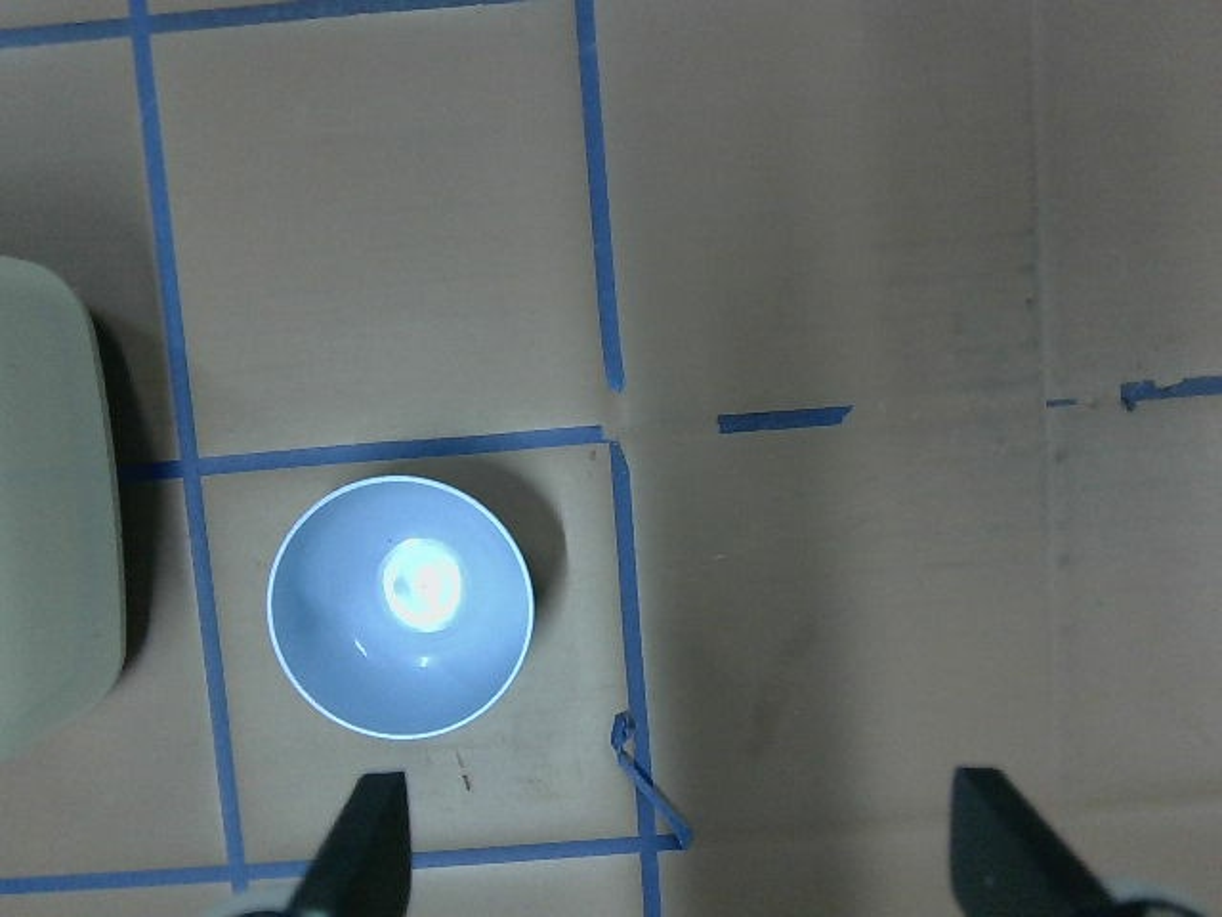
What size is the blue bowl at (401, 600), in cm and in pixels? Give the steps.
True size ≈ 13.7 cm
Edges: (268, 607), (533, 607)
Size in the image = 533 - 268 = 265 px
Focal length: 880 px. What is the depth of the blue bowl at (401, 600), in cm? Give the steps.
Distance from the camera = focal length · true size / size in the image = 880 · 13.7 / 265 = 45.5 cm
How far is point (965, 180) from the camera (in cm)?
47.8
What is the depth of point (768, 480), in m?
0.493
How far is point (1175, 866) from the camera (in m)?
0.509
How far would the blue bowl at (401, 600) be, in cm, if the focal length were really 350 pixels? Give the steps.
Distance from the camera = focal length · true size / size in the image = 350 · 13.7 / 265 = 18.1 cm
